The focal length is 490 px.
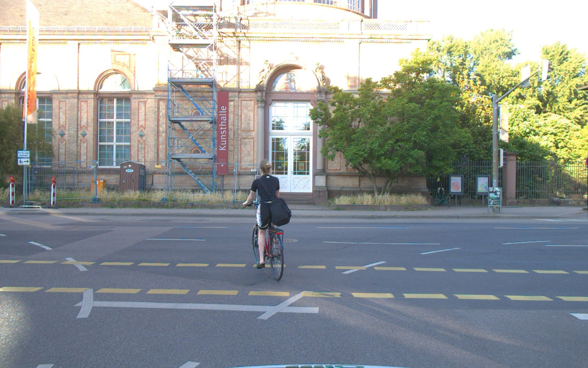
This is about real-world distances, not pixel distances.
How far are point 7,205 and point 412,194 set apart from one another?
20.8 m

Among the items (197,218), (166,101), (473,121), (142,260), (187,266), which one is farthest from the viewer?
(473,121)

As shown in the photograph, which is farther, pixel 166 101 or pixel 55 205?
pixel 166 101

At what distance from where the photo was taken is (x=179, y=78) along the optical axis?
27.4 meters

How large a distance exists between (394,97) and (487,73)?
1325 inches

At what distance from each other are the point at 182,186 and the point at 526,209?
63.7 ft

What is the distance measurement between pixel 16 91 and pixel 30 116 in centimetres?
580

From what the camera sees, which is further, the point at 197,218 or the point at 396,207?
the point at 396,207

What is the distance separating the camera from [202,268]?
850 cm

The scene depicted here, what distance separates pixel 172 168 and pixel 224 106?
18.6 ft

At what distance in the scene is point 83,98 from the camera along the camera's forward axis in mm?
30537

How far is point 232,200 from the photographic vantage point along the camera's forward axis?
25444 millimetres

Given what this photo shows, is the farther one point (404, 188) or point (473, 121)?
point (473, 121)

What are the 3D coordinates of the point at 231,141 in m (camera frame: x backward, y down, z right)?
(-29.51, -2.27, -4.02)

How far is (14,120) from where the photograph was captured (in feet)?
86.9

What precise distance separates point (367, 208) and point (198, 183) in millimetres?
9887

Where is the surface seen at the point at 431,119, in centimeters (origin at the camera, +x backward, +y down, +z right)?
(-2515, -299, 676)

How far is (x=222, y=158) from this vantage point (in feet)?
85.9

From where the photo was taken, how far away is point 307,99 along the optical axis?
29708mm

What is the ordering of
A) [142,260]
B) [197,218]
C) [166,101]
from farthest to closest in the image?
[166,101], [197,218], [142,260]

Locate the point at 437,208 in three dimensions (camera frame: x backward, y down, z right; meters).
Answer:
(-26.58, 1.41, 7.47)

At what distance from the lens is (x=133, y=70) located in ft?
99.9

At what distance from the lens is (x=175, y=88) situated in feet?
96.1
